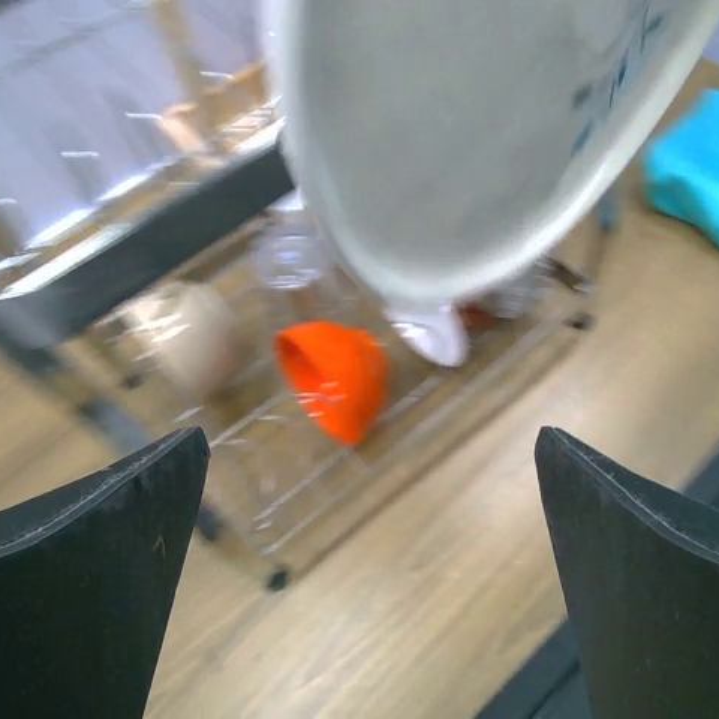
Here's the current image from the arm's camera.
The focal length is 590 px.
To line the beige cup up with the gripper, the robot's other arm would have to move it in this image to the right.
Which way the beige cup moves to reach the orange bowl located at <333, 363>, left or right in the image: right.
